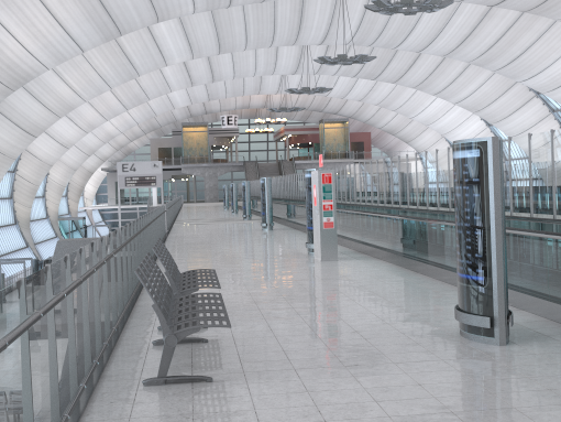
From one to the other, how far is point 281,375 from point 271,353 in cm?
107

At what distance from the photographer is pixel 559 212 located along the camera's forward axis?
14078 mm

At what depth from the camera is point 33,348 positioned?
554cm

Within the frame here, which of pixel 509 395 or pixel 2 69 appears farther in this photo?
pixel 2 69

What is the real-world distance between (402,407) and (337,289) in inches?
299

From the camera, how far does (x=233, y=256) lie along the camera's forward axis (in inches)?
867

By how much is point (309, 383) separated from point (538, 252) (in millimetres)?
4332

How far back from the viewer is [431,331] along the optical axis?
9.77 m

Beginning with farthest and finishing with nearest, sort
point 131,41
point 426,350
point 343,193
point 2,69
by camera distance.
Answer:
point 131,41 → point 2,69 → point 343,193 → point 426,350

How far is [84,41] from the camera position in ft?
162

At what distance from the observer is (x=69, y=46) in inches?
1931

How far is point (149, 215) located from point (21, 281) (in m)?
16.5

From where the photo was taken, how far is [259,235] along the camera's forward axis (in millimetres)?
31483

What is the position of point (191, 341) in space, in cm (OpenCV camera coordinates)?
(-86, 127, 967)

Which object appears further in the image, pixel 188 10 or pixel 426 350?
pixel 188 10

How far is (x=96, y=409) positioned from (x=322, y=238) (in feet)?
42.0

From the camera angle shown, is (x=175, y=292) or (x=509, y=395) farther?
(x=175, y=292)

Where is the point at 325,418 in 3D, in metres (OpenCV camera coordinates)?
(0.29, 1.33, 6.31)

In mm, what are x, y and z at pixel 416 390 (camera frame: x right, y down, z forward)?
(978, 1287, 7011)

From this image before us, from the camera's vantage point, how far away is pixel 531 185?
15160 mm

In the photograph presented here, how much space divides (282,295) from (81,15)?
36.0 meters

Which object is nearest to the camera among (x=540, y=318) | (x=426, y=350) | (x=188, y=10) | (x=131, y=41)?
(x=426, y=350)

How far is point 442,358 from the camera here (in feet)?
27.0
